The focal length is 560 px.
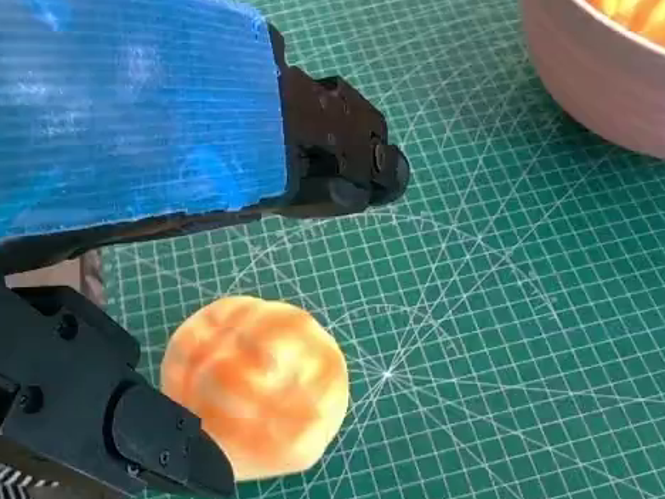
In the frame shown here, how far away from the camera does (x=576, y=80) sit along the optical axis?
266 mm

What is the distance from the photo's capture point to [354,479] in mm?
229

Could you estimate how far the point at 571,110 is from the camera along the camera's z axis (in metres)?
0.291

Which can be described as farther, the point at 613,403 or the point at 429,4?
the point at 429,4

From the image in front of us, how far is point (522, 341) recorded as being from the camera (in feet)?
0.860

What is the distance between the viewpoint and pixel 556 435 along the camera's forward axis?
0.241 meters

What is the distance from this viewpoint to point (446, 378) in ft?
0.827

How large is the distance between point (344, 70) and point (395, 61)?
1.25 inches

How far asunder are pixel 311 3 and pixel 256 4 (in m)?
0.036

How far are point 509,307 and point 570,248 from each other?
4.8 centimetres

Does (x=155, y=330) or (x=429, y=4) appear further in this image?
(x=429, y=4)

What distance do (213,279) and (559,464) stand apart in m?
0.175

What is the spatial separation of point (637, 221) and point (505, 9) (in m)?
0.165

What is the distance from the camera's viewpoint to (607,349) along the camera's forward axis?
262mm

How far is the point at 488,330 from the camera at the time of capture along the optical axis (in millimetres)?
264

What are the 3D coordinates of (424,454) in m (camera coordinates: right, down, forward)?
(0.039, 0.087, 0.236)

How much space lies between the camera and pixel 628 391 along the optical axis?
25.2cm

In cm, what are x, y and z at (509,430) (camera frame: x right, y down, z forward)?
(7.6, 7.8, 24.2)

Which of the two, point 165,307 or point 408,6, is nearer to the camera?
point 165,307

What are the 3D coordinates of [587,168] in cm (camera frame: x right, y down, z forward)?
(13.6, -4.3, 31.2)

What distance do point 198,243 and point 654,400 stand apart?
223mm
